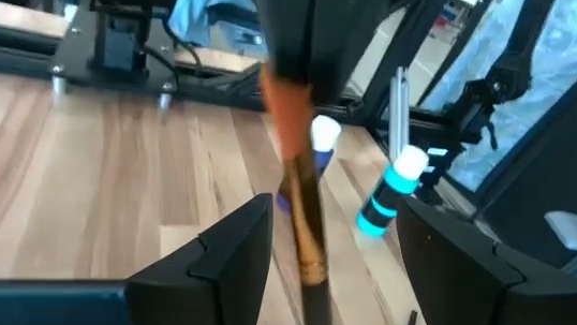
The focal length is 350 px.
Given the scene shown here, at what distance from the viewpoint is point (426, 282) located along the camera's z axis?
85 mm

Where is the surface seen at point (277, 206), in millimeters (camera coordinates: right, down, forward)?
(-11, 44, 352)

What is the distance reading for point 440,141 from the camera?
0.630 m

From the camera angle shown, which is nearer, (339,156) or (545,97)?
(339,156)

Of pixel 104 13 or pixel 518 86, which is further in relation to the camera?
pixel 518 86

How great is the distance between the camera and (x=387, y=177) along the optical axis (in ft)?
1.101

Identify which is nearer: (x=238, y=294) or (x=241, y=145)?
(x=238, y=294)

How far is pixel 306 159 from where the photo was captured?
0.065 m

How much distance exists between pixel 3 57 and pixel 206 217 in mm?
276

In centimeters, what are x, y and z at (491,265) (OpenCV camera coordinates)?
(3.7, 1.9, 6.2)

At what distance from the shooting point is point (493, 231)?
1.907 meters

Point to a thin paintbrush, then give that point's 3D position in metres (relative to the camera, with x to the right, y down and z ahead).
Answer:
(306,218), at (0.004, 0.012, 0.072)

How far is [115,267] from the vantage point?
0.249 metres

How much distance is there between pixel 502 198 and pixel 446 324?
2.146m

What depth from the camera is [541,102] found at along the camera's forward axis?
5.552ft

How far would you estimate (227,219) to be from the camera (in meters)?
0.087

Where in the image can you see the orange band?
(285, 95)

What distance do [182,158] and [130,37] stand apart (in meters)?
0.149

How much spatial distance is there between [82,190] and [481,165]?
2.155 meters
